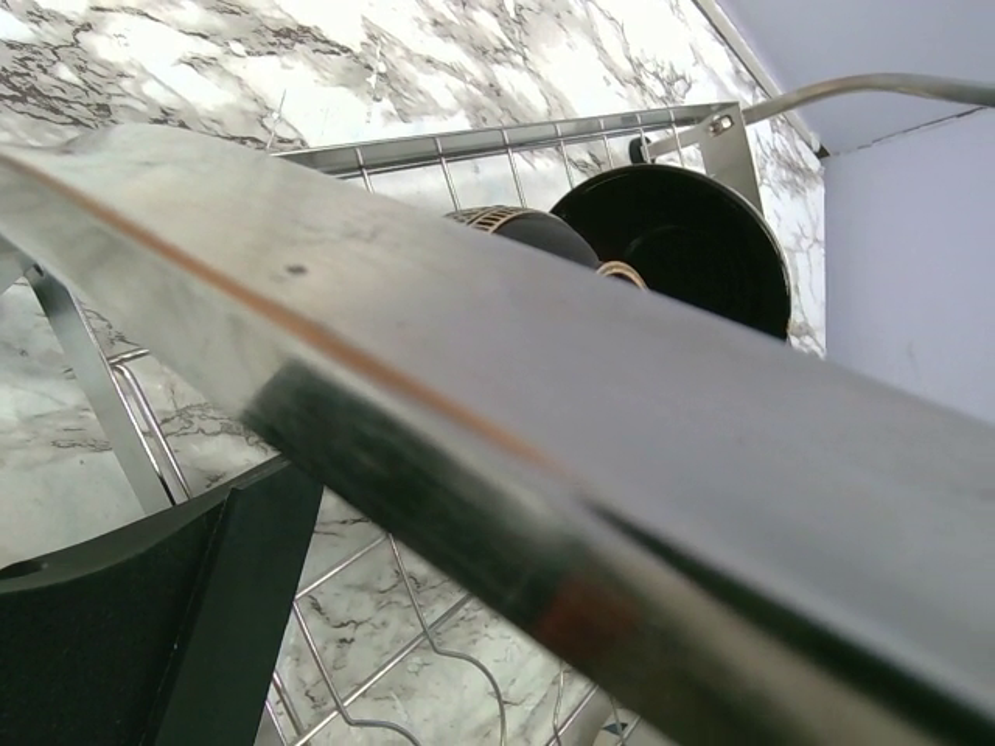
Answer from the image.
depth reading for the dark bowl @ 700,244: 25.0 centimeters.
